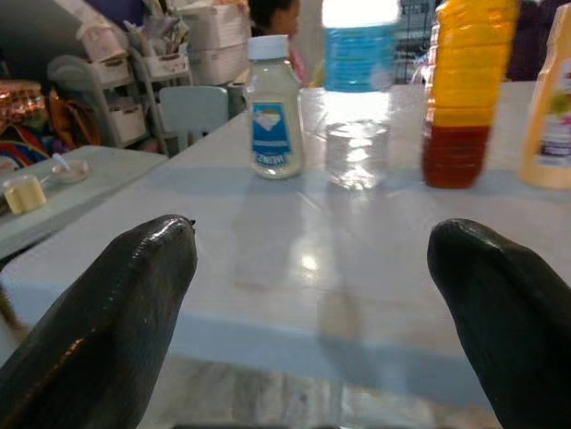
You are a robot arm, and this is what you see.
camera to the point at column 176, row 417 distance pls
=> about 36.6 in
How far away does the point at column 341, row 214 sit from the point where this was shot?
=> about 12.8 in
I'm checking: the point at column 339, row 274 further than 5 in from the camera? Write 1 for yes and 0 for no.
=> 1
Can you tell how far the point at column 444, row 239 is from the camera?
=> about 3.7 in
Does the camera see the point at column 383, row 291 at a greater distance than the point at column 36, row 205? Write 1 for yes and 0 for no.
=> 0
Tell me how far it is between the point at column 444, row 239 and the point at column 36, row 205.
=> about 45.0 in
Guess how far the point at column 196, row 343 is from the lens.
=> about 9.1 in
